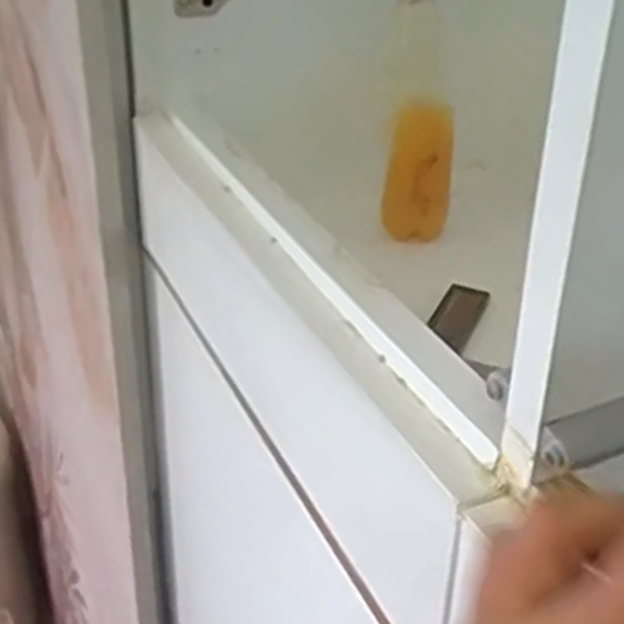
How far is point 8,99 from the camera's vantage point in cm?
112.2

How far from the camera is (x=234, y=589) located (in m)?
0.917

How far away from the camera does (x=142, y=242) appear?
28.58 inches

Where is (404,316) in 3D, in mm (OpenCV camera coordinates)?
(41, 2, 420)

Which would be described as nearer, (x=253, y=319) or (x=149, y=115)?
(x=149, y=115)

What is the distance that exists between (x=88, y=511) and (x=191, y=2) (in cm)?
81.7

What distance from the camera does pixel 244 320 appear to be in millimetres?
789

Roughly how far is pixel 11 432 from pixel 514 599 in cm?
156.9

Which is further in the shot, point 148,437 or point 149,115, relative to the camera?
point 148,437

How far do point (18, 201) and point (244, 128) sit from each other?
0.613 metres

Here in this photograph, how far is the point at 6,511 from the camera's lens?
1.655 metres

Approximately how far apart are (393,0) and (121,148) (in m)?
0.222

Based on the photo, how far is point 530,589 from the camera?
0.254 metres

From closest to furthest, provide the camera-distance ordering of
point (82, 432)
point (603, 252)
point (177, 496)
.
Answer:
1. point (603, 252)
2. point (177, 496)
3. point (82, 432)

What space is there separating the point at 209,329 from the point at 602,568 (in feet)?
1.852

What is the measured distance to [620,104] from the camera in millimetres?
266

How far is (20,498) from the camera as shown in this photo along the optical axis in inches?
65.46

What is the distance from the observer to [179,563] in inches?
35.37

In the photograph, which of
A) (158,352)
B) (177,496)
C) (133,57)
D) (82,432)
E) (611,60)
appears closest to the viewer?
(611,60)

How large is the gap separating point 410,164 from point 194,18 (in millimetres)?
180

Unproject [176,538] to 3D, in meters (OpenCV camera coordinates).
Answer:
(-0.127, 0.212, 0.892)

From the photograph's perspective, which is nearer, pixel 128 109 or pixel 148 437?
pixel 128 109

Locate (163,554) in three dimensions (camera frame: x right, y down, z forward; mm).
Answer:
(-141, 229, 898)
